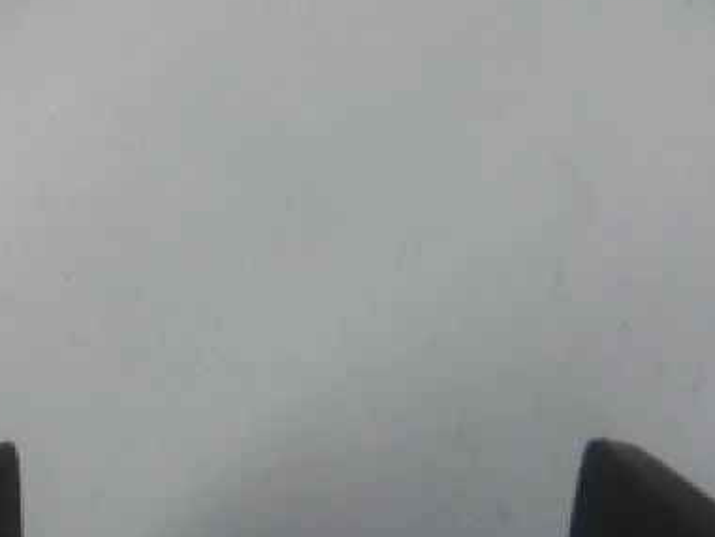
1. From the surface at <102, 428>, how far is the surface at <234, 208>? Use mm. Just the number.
78
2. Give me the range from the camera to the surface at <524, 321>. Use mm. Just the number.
312
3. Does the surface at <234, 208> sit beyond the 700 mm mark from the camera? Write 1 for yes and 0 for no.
0
